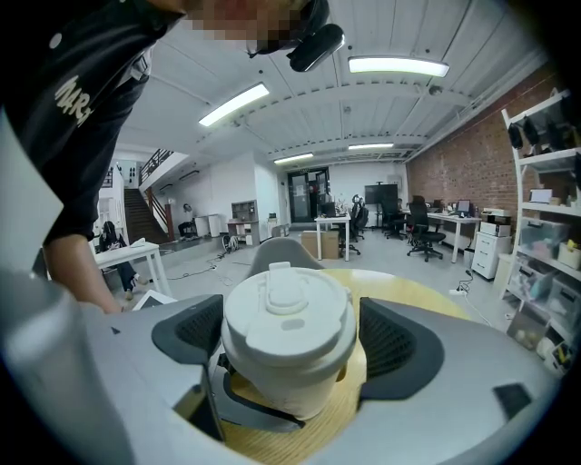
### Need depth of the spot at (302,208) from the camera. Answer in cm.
I'd say 558.3 cm.

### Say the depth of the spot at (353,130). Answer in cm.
It's roughly 285.6 cm from the lens.

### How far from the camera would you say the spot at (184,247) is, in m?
3.200 m or so.

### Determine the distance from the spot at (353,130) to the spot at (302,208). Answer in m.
Best guess: 3.364 m.

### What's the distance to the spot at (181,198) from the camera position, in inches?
Around 198.2 in.

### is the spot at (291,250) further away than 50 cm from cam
yes

